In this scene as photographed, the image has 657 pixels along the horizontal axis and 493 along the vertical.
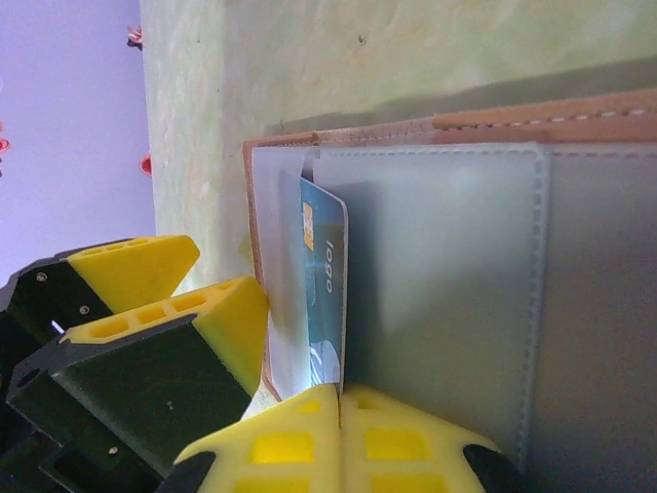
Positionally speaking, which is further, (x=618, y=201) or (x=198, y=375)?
(x=198, y=375)

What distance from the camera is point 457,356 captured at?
0.251 feet

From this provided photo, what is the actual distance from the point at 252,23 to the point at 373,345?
5.47 inches

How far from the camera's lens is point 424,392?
85 mm

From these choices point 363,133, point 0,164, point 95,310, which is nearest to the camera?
point 363,133

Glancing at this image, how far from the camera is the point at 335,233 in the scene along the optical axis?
9.8 cm

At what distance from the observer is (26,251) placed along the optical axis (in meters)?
0.525

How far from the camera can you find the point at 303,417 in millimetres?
75

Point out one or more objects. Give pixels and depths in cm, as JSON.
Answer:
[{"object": "blue credit card", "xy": [326, 298], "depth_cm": 10.7}]

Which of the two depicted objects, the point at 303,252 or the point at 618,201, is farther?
the point at 303,252

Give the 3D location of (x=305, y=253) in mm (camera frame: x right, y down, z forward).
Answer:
(-8, 2, 119)

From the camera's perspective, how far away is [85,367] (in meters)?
0.100

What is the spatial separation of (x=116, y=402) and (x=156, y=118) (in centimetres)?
39.8

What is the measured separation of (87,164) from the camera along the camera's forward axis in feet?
1.803

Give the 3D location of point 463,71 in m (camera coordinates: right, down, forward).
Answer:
(0.024, -0.032, 0.073)

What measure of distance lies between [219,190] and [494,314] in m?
0.190

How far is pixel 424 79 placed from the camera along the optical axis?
0.082 m

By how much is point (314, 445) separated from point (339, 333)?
1.43 inches
